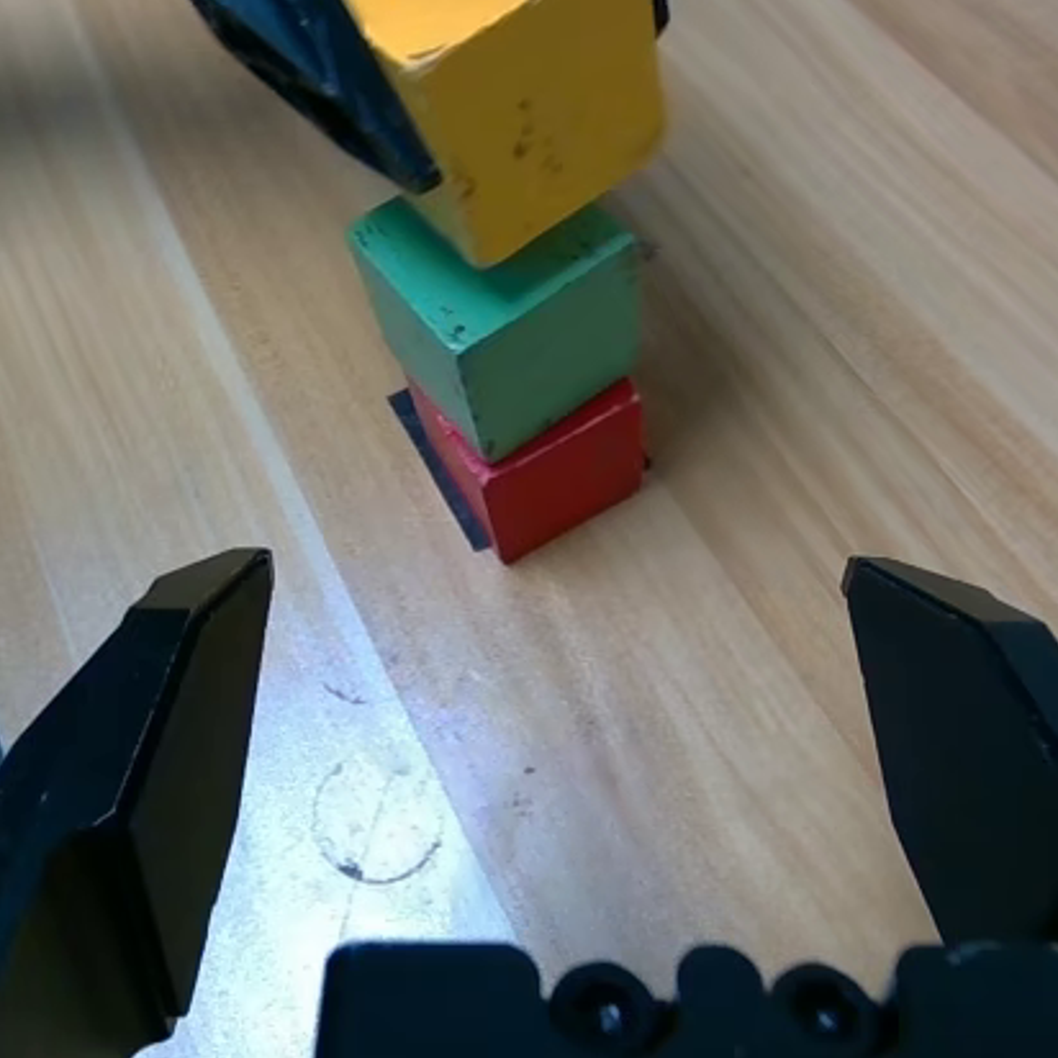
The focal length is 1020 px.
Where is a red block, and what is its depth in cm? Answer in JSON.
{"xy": [571, 473], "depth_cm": 22.1}
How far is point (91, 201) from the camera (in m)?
0.318
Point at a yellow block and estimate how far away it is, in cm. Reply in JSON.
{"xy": [507, 32], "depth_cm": 13.9}
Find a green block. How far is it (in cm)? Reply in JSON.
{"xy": [520, 340], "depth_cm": 18.1}
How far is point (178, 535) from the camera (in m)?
0.258
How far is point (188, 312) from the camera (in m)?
0.291
